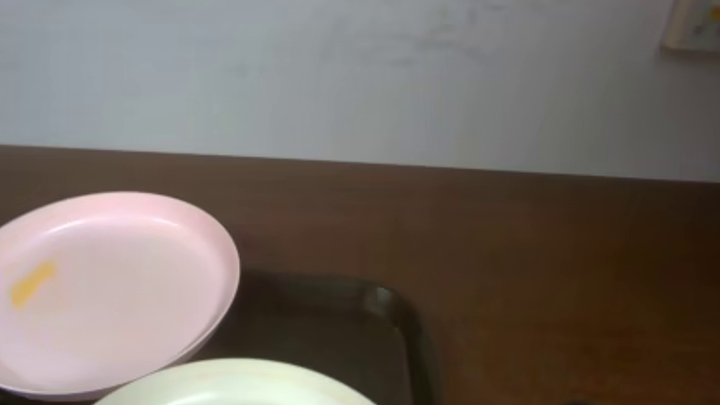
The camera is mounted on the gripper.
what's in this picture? a pink plate with a small yellow-orange strip on it and a pale cream dish sit at a dark tray on a brown table against a whitish wall.
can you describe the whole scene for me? a dark brown table stands against a whitish wall with some faint smudges. on the left there's a dark tray with a pink plate holding a small yellow-orange strip, and part of a pale cream dish shows at the bottom. the right side of the table is mostly empty, and part of a light-coloured fixture shows on the wall in the top right corner.
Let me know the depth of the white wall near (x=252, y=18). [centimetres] Close to 55.4cm.
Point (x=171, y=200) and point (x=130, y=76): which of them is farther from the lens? Point (x=130, y=76), it's more distant.
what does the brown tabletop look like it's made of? dark wood or wood-look laminate
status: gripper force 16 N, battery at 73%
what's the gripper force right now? the gripper force is 16 N.
